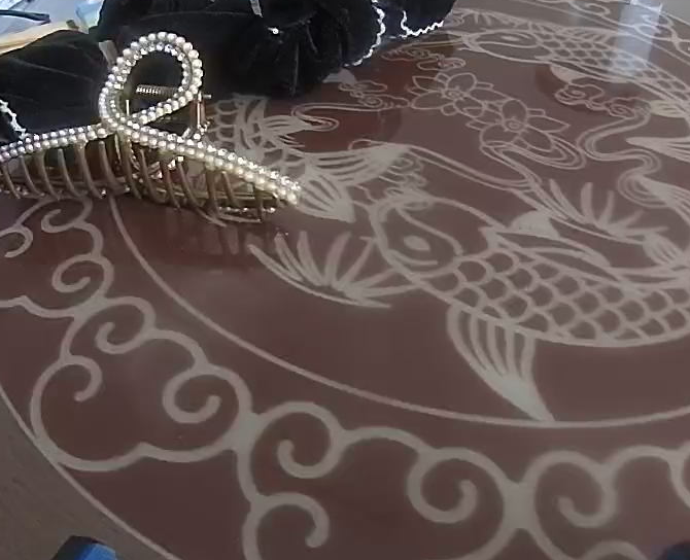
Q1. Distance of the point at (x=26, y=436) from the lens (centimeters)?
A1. 13.3 cm

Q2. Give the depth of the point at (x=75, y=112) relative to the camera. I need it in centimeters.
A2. 18.1 cm

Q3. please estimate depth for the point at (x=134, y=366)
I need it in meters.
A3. 0.145 m

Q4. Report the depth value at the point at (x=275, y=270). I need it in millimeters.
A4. 164 mm

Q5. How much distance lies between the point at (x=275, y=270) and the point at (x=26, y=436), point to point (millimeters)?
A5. 75 mm

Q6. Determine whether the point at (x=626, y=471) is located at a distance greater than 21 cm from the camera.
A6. no

